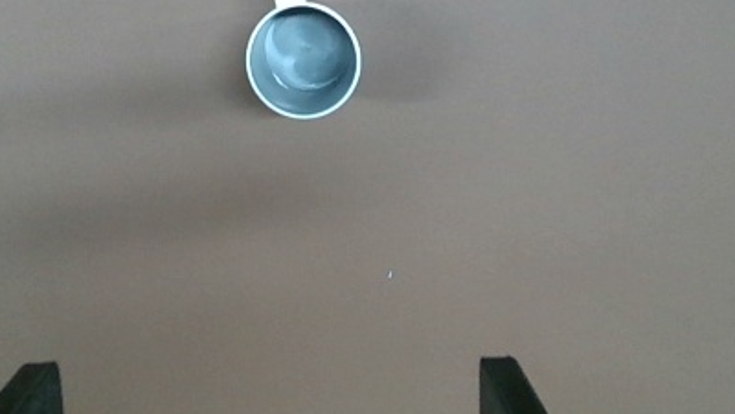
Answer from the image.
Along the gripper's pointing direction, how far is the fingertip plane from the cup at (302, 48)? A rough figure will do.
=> about 0.43 metres
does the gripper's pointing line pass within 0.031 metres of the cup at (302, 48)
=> no
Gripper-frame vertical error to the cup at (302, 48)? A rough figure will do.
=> up by 0.06 metres
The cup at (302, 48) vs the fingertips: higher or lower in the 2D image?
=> higher
